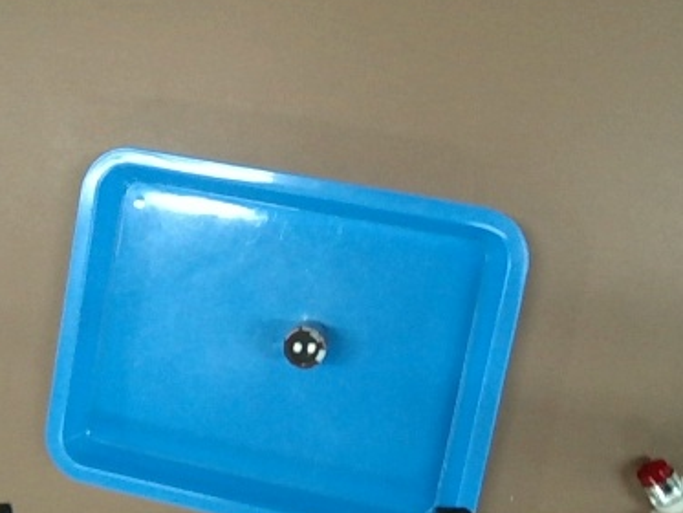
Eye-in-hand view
[INFO] camera depth of the point at (385, 336): 55.0 centimeters
[INFO] depth to the point at (79, 409): 54.8 centimeters
[INFO] the point at (337, 121) to the point at (504, 145) straight line: 12.5 centimeters
[INFO] depth at the point at (504, 145): 54.2 centimeters
